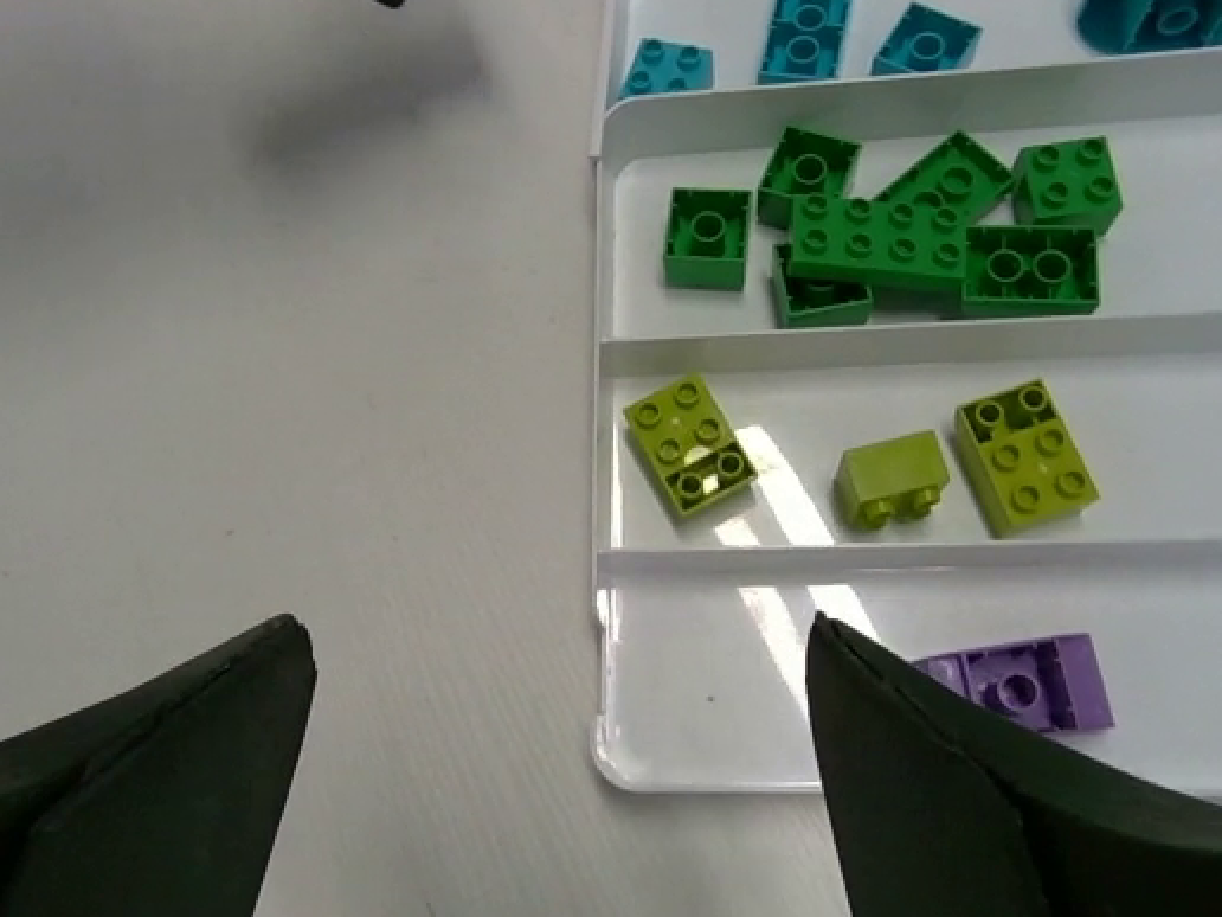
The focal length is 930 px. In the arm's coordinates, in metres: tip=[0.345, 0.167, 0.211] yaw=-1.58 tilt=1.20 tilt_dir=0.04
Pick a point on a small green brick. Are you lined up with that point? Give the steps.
Small green brick: at (1066, 178)
Going straight down, the gripper lands at: (644, 749)
Gap right in the picture ≈ 0.162 m
Gap up in the picture ≈ 0.207 m
Picture right, in the arm's axes = (cos(yaw), sin(yaw)) = (cos(-1.58), sin(-1.58)) = (-0.009, -1.000)
Picture up, in the arm's axes = (-sin(yaw), cos(yaw)) = (1.000, -0.009)
Move = gap right · picture right + gap up · picture up = 0.162 · (-0.009, -1.000) + 0.207 · (1.000, -0.009) = (0.206, -0.164) m
Goal = tip + move = (0.345, 0.167) + (0.206, -0.164) = (0.551, 0.003) m
Distance to move = √(0.206² + (-0.164)²) = 0.263 m
Lined up (within 0.02 m)? 0.263 ≥ 0.02, so no
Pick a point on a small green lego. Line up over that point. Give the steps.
Small green lego: at (889, 477)
Going straight down, the gripper lands at: (644, 749)
Gap right in the picture ≈ 0.086 m
Gap up in the picture ≈ 0.087 m
Picture right, in the arm's axes = (cos(yaw), sin(yaw)) = (cos(-1.58), sin(-1.58)) = (-0.009, -1.000)
Picture up, in the arm's axes = (-sin(yaw), cos(yaw)) = (1.000, -0.009)
Move = gap right · picture right + gap up · picture up = 0.086 · (-0.009, -1.000) + 0.087 · (1.000, -0.009) = (0.086, -0.087) m
Goal = tip + move = (0.345, 0.167) + (0.086, -0.087) = (0.431, 0.080) m
Distance to move = √(0.086² + (-0.087)²) = 0.122 m
Already lined up (within 0.02 m)? 0.122 ≥ 0.02, so no
